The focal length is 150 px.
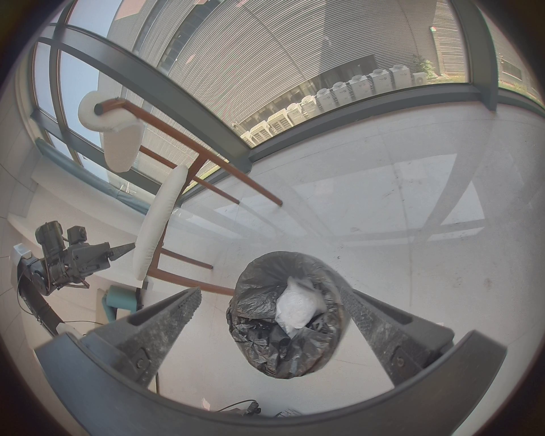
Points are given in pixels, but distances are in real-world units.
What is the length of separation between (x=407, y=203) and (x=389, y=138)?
29.7 cm

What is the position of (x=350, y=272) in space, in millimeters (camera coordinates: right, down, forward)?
(231, 158, 390)

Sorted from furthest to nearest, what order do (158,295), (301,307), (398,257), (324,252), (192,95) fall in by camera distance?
(158,295) → (192,95) → (324,252) → (398,257) → (301,307)

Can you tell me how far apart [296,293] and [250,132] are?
3.062 ft

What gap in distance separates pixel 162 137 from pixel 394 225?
154.9 cm

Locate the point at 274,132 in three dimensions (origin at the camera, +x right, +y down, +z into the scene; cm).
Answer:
(1.5, -53.9, 83.2)

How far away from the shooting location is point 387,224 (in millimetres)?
371

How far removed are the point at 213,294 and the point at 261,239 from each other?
0.430 m

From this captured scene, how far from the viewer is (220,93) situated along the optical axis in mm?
615

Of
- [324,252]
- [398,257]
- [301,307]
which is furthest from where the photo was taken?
[324,252]

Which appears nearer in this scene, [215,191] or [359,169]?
[359,169]

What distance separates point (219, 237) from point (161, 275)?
0.555 m

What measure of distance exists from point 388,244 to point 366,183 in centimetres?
22.8

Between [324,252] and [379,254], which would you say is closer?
[379,254]

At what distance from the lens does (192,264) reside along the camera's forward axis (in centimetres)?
99.7

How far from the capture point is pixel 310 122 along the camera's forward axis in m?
0.698

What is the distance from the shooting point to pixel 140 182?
1.692m

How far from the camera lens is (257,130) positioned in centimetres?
84.1

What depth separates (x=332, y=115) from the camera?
61.5 cm

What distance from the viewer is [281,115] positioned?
2.364 ft

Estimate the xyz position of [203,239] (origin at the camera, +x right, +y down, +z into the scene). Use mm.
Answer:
(-512, 151, 1023)

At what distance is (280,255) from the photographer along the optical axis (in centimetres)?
27.8

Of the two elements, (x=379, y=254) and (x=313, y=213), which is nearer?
(x=379, y=254)
